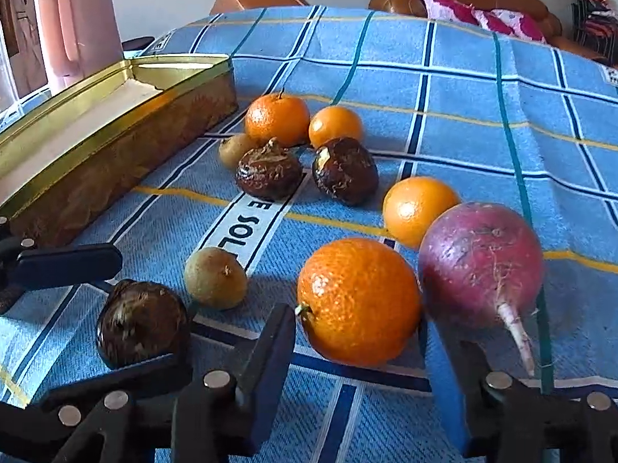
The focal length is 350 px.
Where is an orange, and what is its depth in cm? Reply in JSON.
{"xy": [357, 293], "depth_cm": 10.0}
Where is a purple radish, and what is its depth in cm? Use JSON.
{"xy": [481, 255], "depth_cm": 11.4}
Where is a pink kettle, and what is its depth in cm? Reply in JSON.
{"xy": [86, 40], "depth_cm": 32.9}
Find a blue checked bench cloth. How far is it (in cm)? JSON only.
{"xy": [610, 161], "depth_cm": 24.4}
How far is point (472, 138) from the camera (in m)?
0.259
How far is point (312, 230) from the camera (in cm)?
18.2
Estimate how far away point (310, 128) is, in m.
0.229
